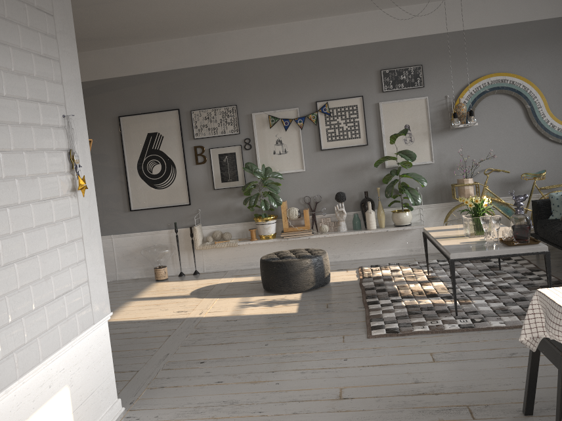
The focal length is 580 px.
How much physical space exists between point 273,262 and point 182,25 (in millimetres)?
2935

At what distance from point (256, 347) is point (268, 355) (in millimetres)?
223

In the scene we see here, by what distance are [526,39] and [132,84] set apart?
15.8 ft

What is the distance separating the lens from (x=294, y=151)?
7202 mm

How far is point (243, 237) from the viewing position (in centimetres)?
741

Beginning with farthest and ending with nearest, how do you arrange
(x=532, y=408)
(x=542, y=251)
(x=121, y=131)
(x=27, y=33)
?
(x=121, y=131) → (x=542, y=251) → (x=532, y=408) → (x=27, y=33)

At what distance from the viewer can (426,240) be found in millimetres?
5901

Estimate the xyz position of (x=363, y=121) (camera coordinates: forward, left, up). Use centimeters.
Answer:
(708, -100, 109)

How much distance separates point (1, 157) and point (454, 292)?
11.1 feet

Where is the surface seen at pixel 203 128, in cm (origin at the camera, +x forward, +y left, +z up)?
(728, 98, 104)

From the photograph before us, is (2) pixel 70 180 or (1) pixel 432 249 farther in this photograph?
(1) pixel 432 249

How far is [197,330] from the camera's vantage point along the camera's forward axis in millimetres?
4941

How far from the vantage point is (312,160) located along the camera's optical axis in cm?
721

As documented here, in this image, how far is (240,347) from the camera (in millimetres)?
4403

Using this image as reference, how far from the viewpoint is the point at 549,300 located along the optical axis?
213 centimetres

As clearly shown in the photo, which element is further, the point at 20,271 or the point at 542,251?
the point at 542,251

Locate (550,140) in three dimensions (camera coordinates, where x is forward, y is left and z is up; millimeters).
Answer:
(6914, -3173, 826)

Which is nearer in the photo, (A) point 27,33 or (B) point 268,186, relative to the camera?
(A) point 27,33

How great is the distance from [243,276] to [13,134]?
4656mm

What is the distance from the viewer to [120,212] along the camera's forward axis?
7.53 metres

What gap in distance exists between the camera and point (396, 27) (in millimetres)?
6942

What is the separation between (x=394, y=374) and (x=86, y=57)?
5765mm

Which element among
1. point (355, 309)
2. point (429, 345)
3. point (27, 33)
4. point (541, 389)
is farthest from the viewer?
point (355, 309)
